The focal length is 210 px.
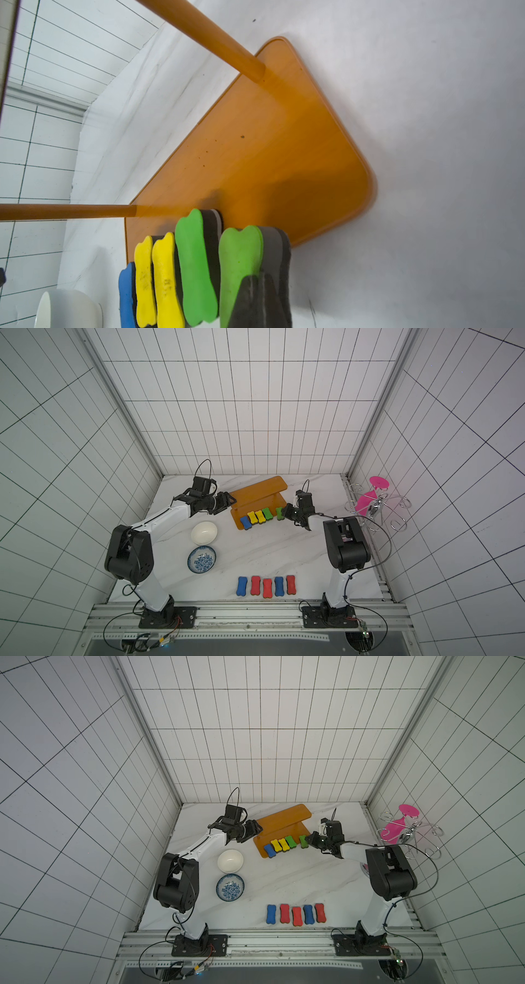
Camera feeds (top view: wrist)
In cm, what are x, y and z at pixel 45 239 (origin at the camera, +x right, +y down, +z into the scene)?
(-59.5, 19.3, 55.9)

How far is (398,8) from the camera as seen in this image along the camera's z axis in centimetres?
12.2

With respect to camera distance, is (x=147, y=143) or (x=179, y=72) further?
(x=147, y=143)

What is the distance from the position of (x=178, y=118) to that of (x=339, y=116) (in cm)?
20.2

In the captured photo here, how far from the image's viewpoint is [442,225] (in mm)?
94

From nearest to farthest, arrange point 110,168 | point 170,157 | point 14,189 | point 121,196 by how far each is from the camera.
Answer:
1. point 170,157
2. point 121,196
3. point 110,168
4. point 14,189

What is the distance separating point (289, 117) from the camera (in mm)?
151

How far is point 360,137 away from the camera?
0.122m

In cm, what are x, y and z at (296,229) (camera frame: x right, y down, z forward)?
(2.1, 3.8, 13.2)

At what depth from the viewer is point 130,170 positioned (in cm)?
33.1

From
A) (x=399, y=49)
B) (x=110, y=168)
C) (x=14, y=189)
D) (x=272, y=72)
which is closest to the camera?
(x=399, y=49)

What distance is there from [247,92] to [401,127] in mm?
116

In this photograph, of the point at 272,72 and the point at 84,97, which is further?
the point at 84,97

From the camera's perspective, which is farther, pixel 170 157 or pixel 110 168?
pixel 110 168

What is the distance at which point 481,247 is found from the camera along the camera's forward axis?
8.7 cm

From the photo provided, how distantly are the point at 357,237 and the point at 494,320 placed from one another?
0.172 ft

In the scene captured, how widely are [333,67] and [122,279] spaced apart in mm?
276

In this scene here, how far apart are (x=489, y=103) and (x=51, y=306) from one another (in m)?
0.457

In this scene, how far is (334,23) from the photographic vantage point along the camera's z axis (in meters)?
0.145

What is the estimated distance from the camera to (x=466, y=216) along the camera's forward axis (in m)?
0.091

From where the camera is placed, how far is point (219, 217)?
17.1 cm

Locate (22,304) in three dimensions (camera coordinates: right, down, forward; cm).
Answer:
(-60.8, 33.0, 51.1)
